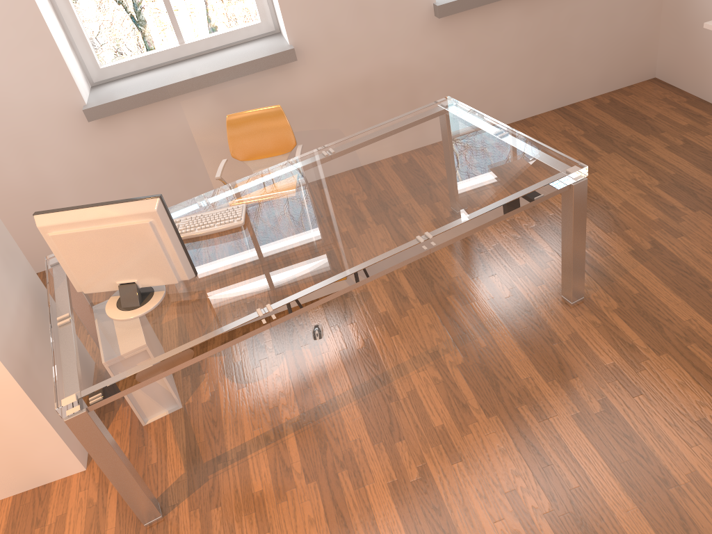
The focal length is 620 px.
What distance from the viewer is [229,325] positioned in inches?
87.7

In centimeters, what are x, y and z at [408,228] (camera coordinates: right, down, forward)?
(21, -16, 249)

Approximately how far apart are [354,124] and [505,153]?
1.72 m

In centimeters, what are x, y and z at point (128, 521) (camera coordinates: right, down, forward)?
(-94, 105, 255)

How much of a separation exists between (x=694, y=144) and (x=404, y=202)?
2364 mm

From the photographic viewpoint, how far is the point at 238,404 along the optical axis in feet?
9.65

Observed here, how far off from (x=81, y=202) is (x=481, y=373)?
9.44 feet

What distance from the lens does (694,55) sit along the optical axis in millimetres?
4275

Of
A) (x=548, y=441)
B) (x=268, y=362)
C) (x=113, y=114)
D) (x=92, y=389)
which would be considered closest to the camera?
(x=92, y=389)

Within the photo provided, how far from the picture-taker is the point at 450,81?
4.31m

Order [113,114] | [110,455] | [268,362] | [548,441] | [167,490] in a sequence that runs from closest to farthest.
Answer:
[110,455] < [548,441] < [167,490] < [268,362] < [113,114]

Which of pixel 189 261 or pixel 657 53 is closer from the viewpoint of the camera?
pixel 189 261

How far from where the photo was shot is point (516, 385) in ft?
8.85

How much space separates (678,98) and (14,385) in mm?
4483

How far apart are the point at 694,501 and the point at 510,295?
50.0 inches

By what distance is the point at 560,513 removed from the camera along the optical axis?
7.26ft

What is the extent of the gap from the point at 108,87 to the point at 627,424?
11.6 ft

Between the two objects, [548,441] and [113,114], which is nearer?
[548,441]

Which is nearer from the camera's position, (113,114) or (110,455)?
(110,455)

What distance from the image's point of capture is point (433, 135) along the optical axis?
10.1 feet

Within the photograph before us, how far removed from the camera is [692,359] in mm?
2623

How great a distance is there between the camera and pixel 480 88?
4409 mm

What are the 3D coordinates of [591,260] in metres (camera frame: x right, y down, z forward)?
(1.24, -0.03, 3.24)
